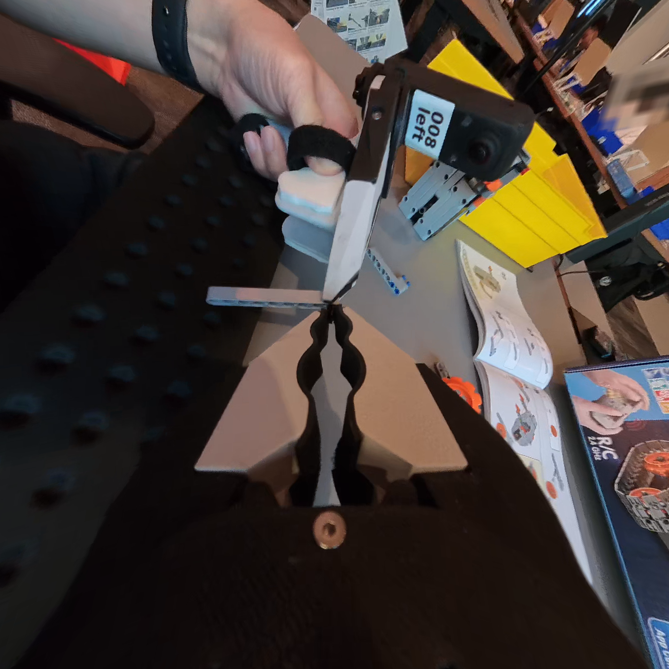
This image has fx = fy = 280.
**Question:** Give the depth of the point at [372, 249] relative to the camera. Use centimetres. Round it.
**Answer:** 27

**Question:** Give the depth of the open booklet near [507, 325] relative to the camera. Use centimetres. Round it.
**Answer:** 33

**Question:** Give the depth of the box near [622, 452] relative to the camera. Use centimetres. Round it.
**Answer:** 28

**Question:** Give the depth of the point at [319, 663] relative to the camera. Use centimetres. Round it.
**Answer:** 4

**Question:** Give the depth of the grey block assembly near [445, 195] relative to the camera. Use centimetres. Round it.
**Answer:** 30

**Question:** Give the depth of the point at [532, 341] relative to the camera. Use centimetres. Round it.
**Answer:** 34

